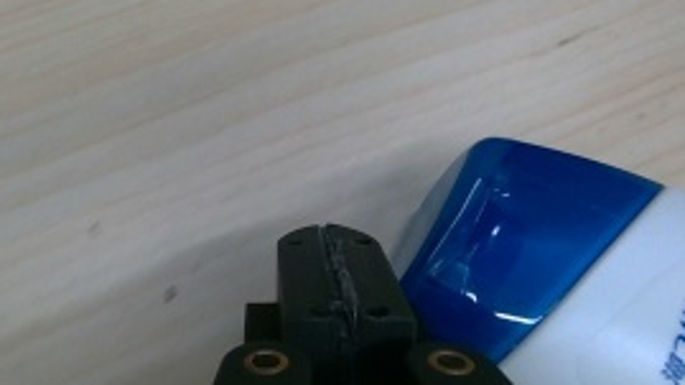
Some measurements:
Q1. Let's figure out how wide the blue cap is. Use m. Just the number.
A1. 0.029

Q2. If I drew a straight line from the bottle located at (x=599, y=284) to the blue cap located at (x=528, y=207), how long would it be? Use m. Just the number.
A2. 0.018

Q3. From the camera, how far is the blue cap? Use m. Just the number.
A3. 0.101

